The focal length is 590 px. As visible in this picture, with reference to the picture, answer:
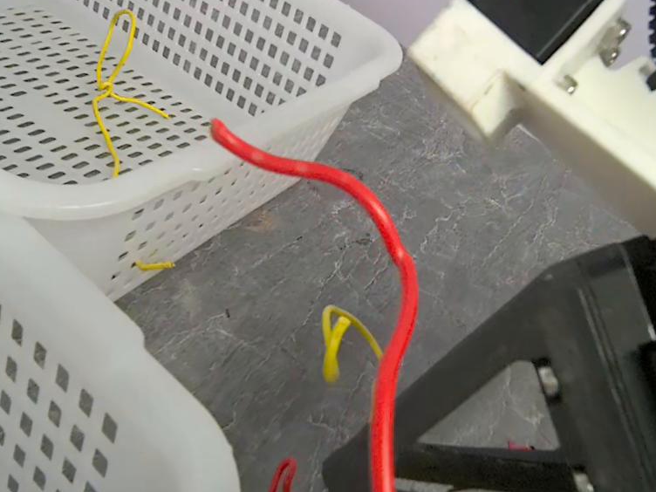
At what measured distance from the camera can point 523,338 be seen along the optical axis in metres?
0.119

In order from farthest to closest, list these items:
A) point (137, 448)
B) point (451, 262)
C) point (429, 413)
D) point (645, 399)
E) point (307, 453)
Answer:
1. point (451, 262)
2. point (307, 453)
3. point (137, 448)
4. point (429, 413)
5. point (645, 399)

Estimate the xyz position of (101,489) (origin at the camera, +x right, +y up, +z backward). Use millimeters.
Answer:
(-65, -66, -178)

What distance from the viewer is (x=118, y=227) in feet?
0.786

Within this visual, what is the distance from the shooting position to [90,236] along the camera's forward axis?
0.233 metres

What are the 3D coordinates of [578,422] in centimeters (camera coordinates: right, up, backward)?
(5.1, -3.3, -11.4)

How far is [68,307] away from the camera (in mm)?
176

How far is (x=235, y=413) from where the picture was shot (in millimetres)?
284

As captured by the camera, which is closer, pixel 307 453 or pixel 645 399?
pixel 645 399

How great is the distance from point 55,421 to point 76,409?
0.014 m

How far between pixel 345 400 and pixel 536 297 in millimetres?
199

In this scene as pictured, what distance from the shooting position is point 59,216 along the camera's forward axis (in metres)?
0.196

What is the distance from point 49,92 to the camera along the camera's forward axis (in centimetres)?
40.8

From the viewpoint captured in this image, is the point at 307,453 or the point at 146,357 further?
the point at 307,453

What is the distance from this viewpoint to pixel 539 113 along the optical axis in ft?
0.481

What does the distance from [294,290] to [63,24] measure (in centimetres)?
28.8

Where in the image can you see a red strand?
(407, 287)

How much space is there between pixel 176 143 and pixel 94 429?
258 mm
